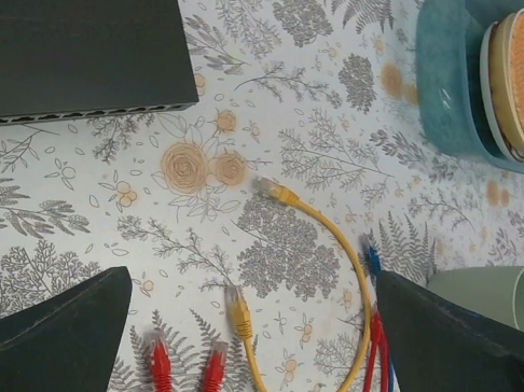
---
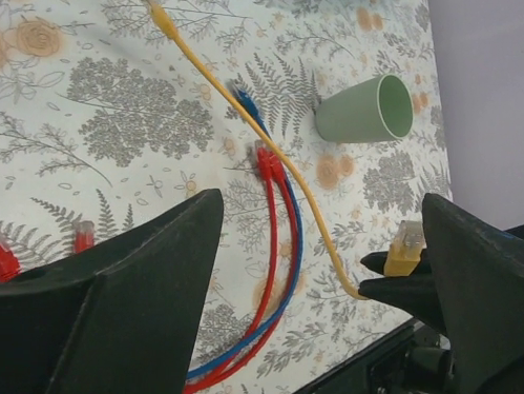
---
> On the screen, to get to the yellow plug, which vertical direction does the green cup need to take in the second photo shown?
down
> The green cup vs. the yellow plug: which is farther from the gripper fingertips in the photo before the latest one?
green cup
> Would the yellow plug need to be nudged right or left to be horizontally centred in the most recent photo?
left
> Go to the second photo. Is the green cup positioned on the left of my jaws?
No.
